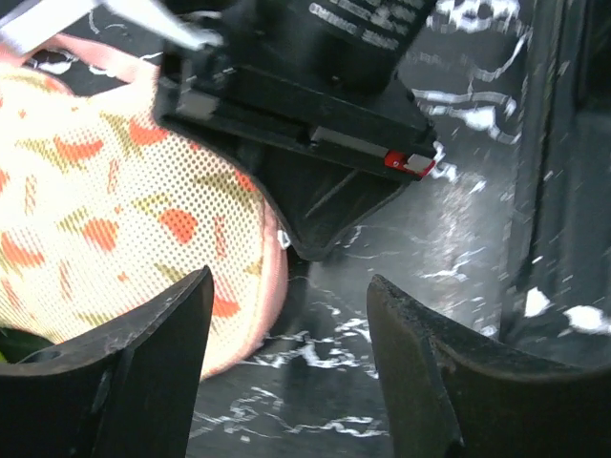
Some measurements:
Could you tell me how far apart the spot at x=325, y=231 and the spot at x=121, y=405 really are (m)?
0.140
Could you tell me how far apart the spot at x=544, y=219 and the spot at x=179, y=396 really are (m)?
0.241
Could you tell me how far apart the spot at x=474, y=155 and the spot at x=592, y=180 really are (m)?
0.072
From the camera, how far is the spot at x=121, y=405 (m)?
0.071
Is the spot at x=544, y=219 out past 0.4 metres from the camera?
No
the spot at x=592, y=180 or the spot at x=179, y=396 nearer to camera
spot at x=179, y=396
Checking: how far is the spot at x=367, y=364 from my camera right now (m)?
0.252
